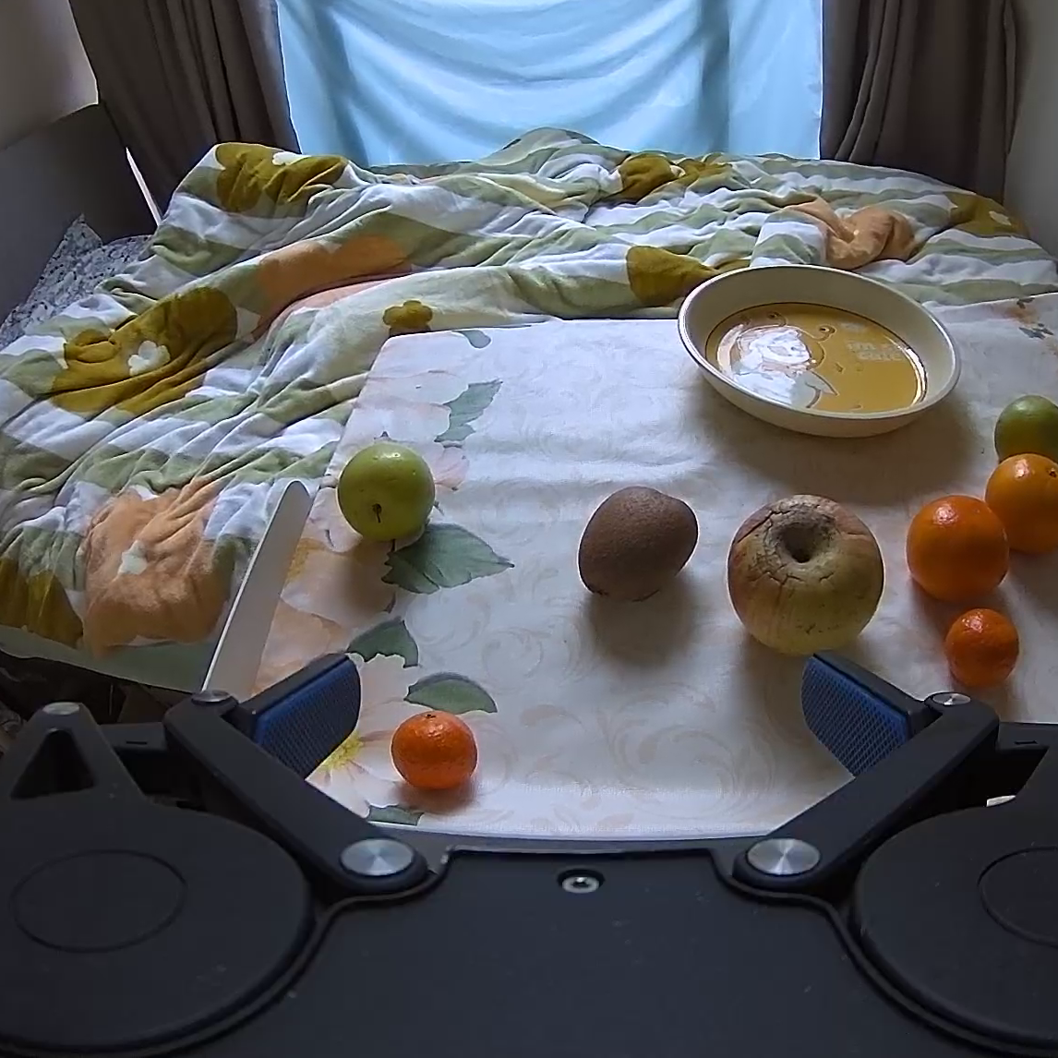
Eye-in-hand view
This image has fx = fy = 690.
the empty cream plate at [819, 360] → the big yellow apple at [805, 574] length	241 mm
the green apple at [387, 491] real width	54 mm
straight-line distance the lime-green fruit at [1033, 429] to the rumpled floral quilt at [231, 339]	1011 mm
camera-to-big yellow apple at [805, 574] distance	273 mm
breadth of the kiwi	50 mm
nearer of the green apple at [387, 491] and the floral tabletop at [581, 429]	The green apple
